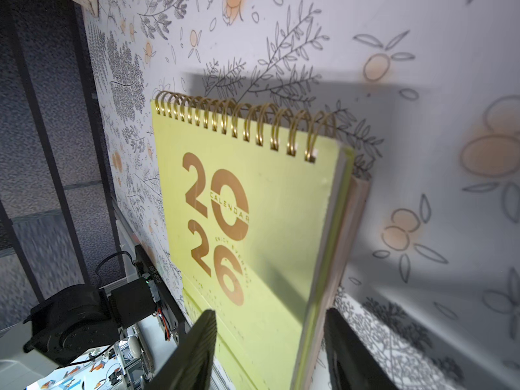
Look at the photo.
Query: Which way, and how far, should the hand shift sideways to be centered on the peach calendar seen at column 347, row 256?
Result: right 3.6 cm
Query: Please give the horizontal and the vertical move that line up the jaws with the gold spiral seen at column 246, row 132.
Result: left 0.9 cm; up 7.0 cm
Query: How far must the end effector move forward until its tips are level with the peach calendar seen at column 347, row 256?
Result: about 1.6 cm
